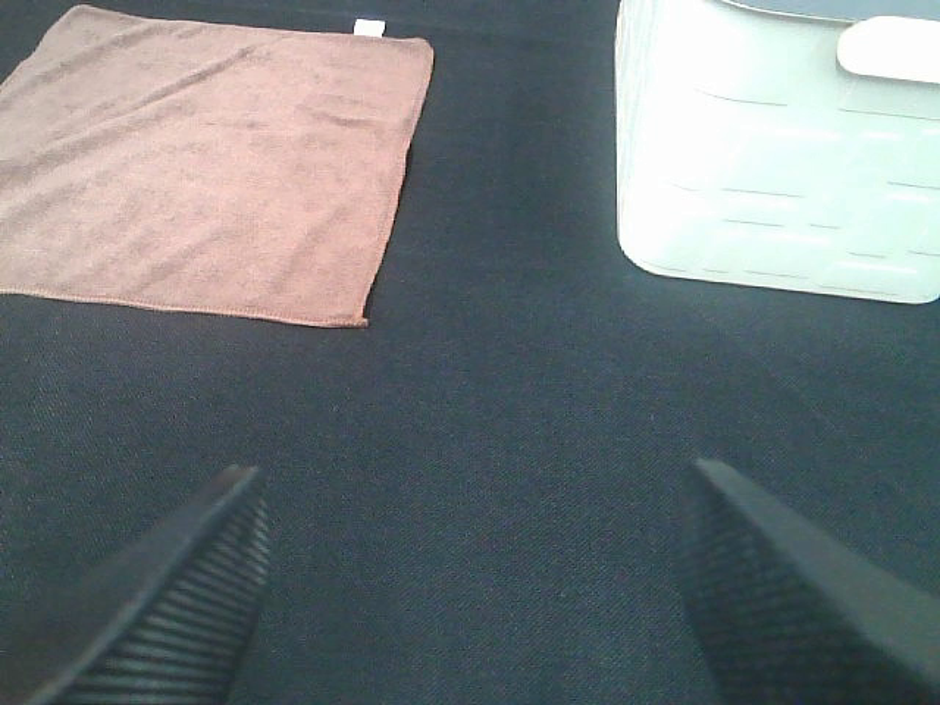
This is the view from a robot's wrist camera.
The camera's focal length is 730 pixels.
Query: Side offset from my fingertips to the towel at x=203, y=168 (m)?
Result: left: 0.159
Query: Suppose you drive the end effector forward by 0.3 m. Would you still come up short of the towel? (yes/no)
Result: yes
